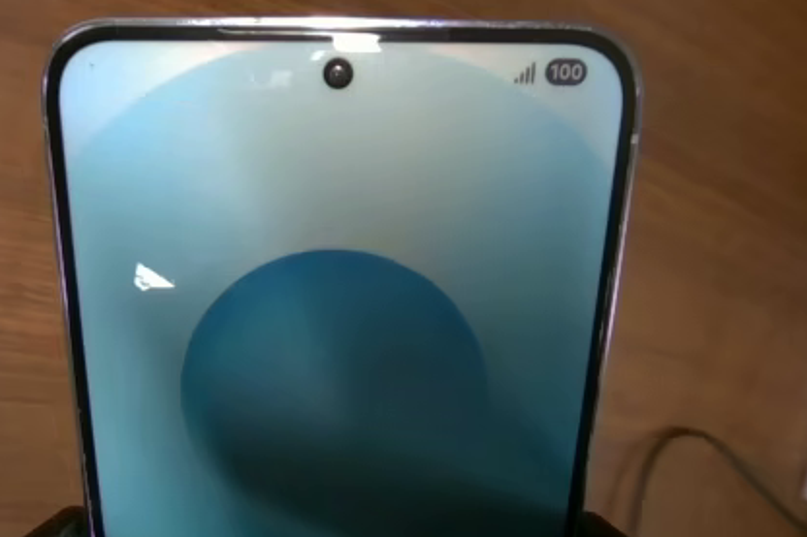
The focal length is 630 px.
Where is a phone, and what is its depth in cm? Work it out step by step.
Position in the image: (342, 179)
Endpoints: (70, 344), (604, 344)
Apparent size = 604 - 70 = 534 px
Physical size ≈ 7.0 cm
Depth = focal length · physical size / apparent size = 630 · 7.0 / 534 = 8.3 cm
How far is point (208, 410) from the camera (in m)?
0.085
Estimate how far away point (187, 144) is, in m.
0.075
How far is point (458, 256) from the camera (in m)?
0.078
